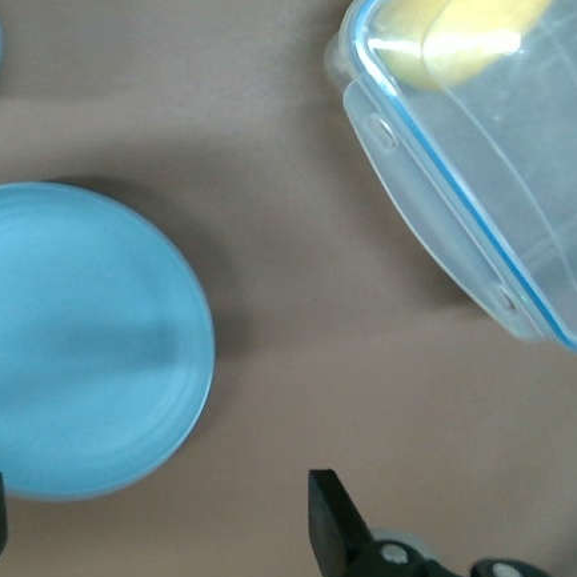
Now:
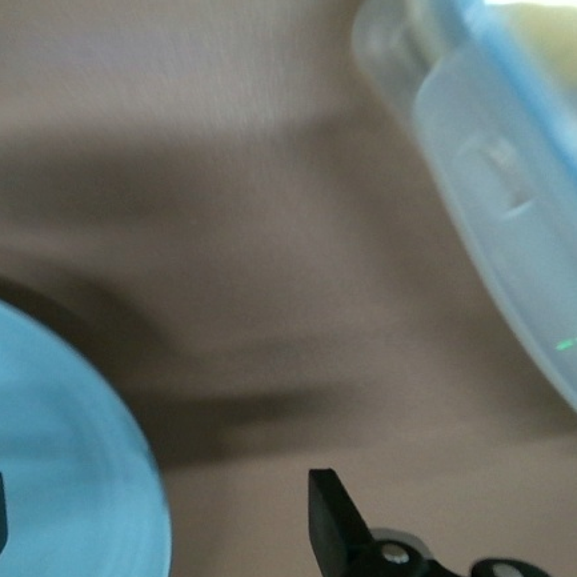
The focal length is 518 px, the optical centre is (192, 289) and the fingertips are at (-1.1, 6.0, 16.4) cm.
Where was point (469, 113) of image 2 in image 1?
[368, 102]
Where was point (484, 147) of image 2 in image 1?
[378, 118]
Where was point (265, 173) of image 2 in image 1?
[274, 138]
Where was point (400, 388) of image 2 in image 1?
[353, 273]
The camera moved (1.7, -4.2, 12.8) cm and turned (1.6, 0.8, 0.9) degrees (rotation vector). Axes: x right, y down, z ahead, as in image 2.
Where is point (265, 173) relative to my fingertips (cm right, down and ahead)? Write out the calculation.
Same point in image 1: (274, 138)
Lens distortion: small, but the point shifts too little to triangulate reliably
Depth by eye ≈ 17.6 cm
Right of the camera = (x - centre x) × depth / focal length = (265 - 192) × 17.6 / 518 = 2.5 cm
Down from the camera = (y - centre y) × depth / focal length = (173 - 289) × 17.6 / 518 = -3.9 cm
Offset = (right, down, depth) - fingertips = (2.5, -3.9, 17.6) - (-1.1, 6.0, 16.4) = (3.6, -9.9, 1.2) cm
Between the fingers? no
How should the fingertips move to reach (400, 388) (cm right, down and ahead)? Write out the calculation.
Same point in image 1: (353, 273)
Lens distortion: small
Corrected for the turn = (353, 273) rotated by (-1.6, -0.8, -0.9) degrees = (345, 285)
Shift in y = 285 - 388 = -103 px
Pixels from centre = 285 - 289 = -4 px
Depth = (focal length × move down - pixels from centre × move ahead) / shift = (518 × (-4.2) - (-4) × 12.8) / (-103) = (-2175.6 - (-51.2)) / (-103) = -2124.4 / (-103) = 20.6 cm
Right of the camera = (x - centre x) × depth / focal length = (400 - 192) × 20.6 / 518 = 8.3 cm
Down from the camera = (y - centre y) × depth / focal length = (388 - 289) × 20.6 / 518 = 3.9 cm
Offset = (right, down, depth) - fingertips = (8.3, 3.9, 20.6) - (-1.1, 6.0, 16.4) = (9.4, -2.1, 4.2) cm
Between the fingers? no
